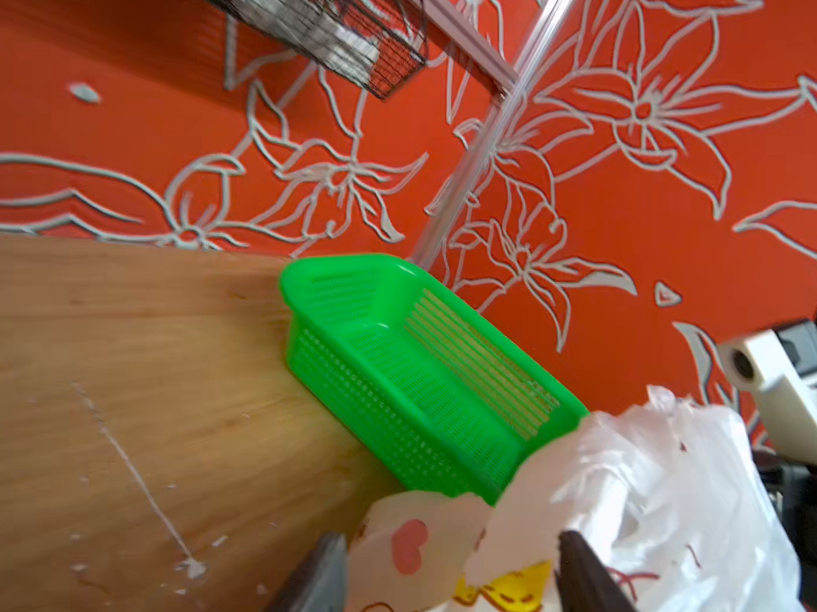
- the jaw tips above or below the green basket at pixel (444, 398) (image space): below
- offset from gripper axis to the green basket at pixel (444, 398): left 12mm, down 239mm
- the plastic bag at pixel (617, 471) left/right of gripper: right
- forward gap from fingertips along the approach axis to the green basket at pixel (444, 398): 380mm
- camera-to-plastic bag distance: 161mm
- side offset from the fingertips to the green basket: left 12mm
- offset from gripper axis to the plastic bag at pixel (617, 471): right 67mm, down 34mm
